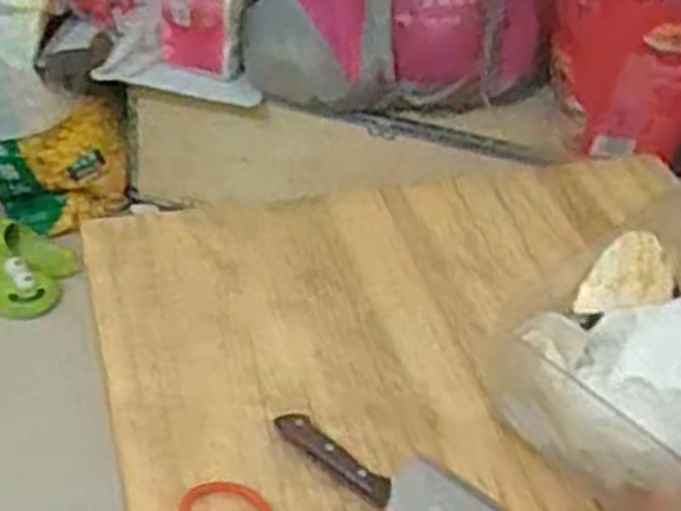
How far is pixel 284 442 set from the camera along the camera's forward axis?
0.880 m

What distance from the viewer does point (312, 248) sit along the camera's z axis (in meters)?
1.087

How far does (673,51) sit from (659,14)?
2.50 inches

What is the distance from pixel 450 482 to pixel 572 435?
0.390 ft

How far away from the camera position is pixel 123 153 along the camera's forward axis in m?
1.696

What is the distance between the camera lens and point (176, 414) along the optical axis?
0.890m

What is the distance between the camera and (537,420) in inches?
35.57

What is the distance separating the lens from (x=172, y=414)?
88.9 cm

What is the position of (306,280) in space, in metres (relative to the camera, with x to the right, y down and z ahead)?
(-0.040, 0.029, 1.046)

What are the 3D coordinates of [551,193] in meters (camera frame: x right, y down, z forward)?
(0.250, -0.072, 1.193)

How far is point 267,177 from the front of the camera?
1756mm

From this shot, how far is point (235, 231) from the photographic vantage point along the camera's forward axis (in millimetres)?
1112

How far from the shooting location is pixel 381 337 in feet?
3.335

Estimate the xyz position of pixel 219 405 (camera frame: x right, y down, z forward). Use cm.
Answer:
(-12.0, 14.8, 90.9)
